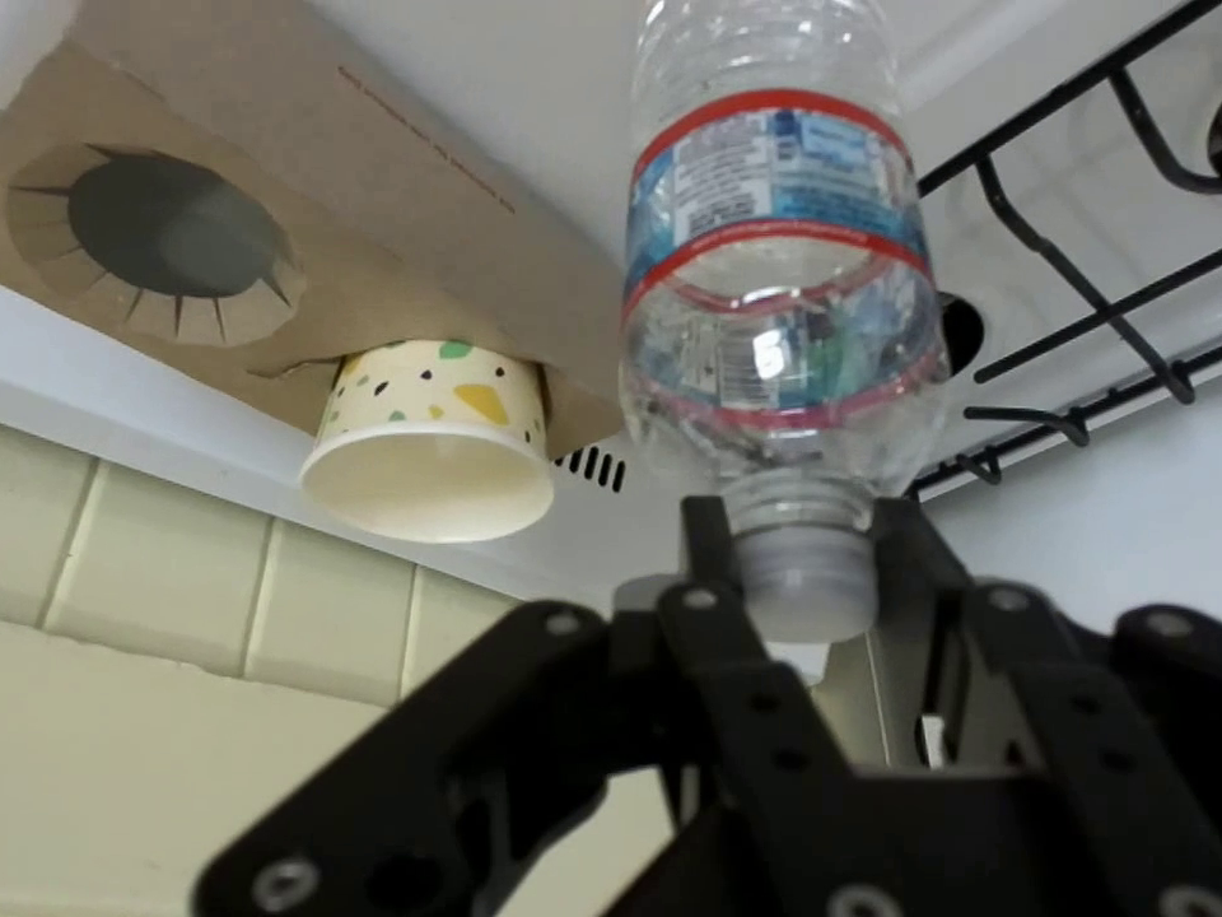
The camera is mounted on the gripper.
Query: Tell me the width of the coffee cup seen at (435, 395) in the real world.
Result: roughly 3.1 inches
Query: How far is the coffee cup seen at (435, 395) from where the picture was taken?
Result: Around 12.1 inches.
